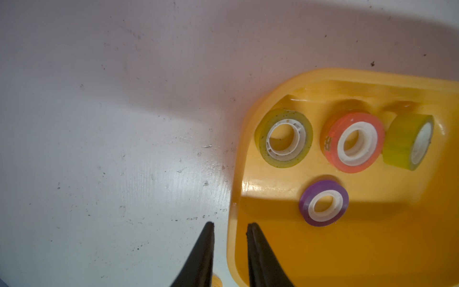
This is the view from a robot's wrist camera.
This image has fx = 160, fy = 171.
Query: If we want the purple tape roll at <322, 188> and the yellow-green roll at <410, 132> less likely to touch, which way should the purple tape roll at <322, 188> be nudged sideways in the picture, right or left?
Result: Left.
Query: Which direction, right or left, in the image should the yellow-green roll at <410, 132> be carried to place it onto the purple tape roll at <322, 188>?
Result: Left.
